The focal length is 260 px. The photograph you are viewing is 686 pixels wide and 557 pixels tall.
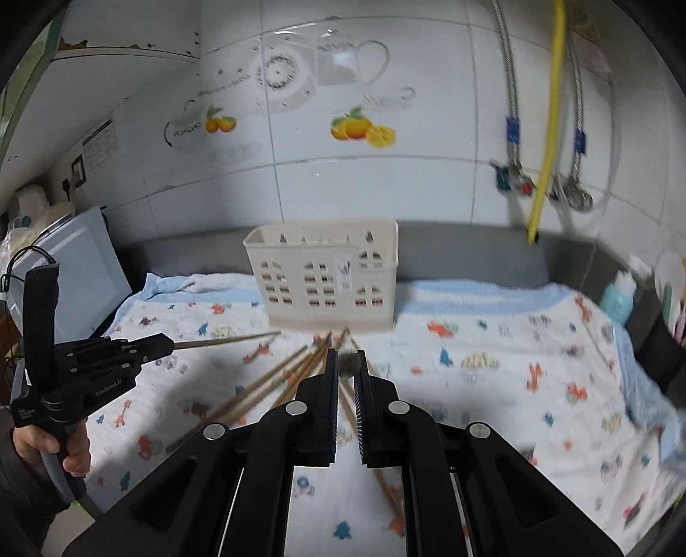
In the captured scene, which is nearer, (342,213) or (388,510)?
(388,510)

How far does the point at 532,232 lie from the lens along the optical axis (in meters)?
0.371

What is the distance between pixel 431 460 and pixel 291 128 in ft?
1.449

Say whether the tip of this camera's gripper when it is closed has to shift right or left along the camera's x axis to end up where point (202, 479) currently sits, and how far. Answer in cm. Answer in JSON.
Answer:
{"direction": "left", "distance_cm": 3.4}

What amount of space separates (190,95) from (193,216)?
0.826ft

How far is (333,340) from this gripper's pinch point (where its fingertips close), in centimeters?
23.8

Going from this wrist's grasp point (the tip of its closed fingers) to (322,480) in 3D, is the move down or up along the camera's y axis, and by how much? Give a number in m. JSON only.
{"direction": "down", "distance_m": 0.145}

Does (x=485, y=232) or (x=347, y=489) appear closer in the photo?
(x=347, y=489)

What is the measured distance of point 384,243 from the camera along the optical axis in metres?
0.352

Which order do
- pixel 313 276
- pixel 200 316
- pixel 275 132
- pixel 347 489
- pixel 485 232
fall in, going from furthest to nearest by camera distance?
pixel 200 316 → pixel 485 232 → pixel 275 132 → pixel 313 276 → pixel 347 489

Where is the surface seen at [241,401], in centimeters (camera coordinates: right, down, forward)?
(-12.3, 13.5, 28.6)

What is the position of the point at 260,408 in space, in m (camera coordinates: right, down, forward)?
(-0.096, 0.138, 0.279)

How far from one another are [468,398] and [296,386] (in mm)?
204

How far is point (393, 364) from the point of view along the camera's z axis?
1.055 ft

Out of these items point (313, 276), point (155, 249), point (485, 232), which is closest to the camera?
point (313, 276)

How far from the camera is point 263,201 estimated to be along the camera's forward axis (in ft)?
1.433

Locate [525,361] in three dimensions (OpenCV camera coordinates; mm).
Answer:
(252, 96, 289)

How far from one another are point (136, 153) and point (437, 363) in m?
0.698

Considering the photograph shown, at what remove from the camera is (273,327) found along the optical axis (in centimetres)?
39.5

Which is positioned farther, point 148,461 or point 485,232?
point 485,232

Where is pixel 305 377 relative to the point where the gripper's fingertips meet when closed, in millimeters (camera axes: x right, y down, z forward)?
(-46, 68, 179)

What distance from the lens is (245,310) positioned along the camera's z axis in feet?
1.434

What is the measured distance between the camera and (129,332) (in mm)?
398

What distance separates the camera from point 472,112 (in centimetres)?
30.2

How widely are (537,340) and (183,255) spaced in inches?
26.60

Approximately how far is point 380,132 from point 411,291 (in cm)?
26.6

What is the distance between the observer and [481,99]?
284 millimetres
